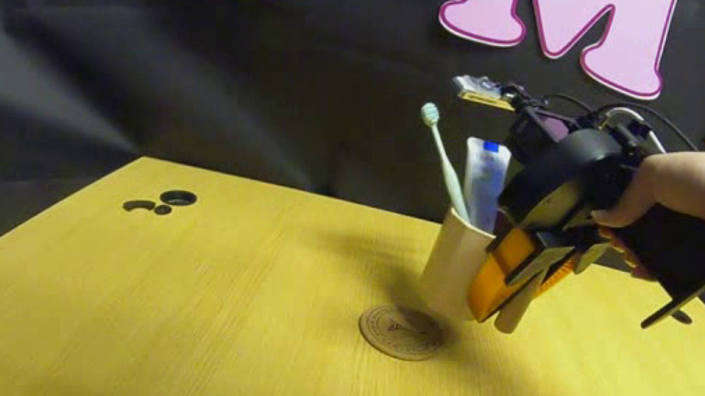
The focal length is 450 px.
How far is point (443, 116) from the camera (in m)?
0.594
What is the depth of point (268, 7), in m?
0.500
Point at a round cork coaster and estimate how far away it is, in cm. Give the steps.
Location: (401, 331)
Endpoints: (361, 316), (440, 348)
Span in pixels = √((440 − 361)² + (348 − 316)²) = 85 px
Actual span ≈ 8.8 cm
Distance from the camera = focal length × actual span / span in pixels = 450 × 8.8 / 85 = 46.6 cm
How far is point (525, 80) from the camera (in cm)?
53.6
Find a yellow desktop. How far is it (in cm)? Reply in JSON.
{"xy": [215, 366], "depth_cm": 34.8}
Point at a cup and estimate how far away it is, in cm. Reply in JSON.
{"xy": [453, 265], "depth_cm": 37.3}
